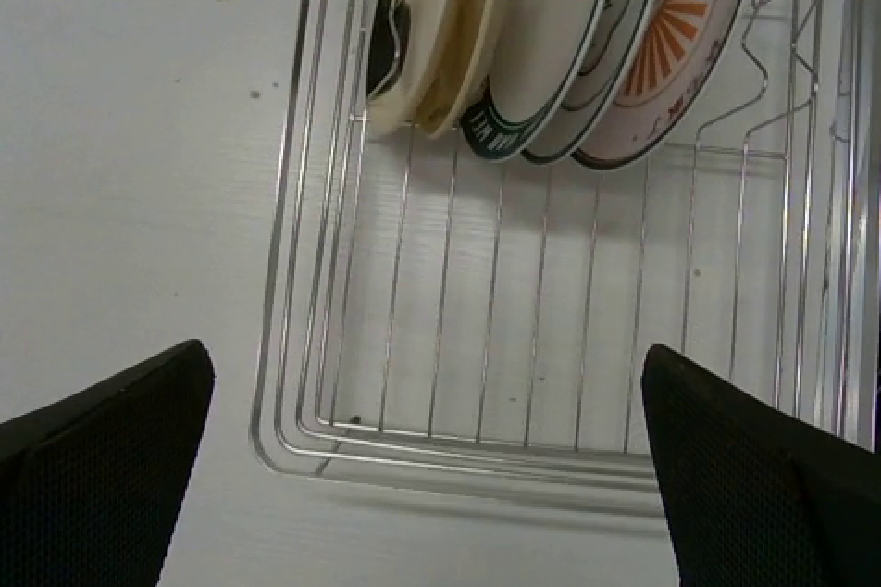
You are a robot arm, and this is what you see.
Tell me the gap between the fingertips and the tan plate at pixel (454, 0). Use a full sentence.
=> The separation between the fingertips and the tan plate at pixel (454, 0) measures 0.273 meters.
